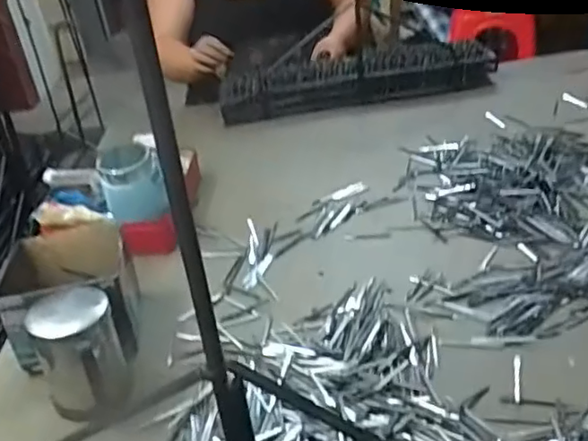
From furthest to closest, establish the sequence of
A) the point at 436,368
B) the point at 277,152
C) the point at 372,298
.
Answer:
the point at 277,152 > the point at 372,298 > the point at 436,368

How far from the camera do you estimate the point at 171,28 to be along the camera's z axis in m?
1.224

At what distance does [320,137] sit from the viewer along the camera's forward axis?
1.017m

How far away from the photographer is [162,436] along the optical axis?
0.580 m

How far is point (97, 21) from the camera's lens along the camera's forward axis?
2201 millimetres

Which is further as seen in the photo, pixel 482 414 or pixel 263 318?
pixel 263 318

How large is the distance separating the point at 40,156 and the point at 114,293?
36.42 inches

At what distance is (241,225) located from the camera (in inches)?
33.78

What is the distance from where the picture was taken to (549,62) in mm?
1083

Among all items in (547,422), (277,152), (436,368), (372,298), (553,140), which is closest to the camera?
(547,422)

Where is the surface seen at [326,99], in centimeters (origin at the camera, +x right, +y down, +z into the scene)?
(6.0, -22.4, 110.0)

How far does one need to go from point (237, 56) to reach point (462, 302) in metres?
0.975

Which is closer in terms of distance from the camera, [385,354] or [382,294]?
[385,354]

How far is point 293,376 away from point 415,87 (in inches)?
26.48

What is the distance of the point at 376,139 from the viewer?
98.4cm

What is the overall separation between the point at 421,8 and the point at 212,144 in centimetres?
98.9

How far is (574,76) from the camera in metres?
1.028

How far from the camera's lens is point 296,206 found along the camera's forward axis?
2.868ft

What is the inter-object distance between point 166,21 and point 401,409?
95.7 centimetres

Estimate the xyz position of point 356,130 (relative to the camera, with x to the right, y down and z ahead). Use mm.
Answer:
(106, -154, 1020)

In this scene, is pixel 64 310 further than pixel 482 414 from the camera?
Yes

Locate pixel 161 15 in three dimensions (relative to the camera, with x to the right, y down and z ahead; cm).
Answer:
(-27.3, -42.2, 123.1)

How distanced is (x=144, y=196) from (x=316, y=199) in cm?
24.8
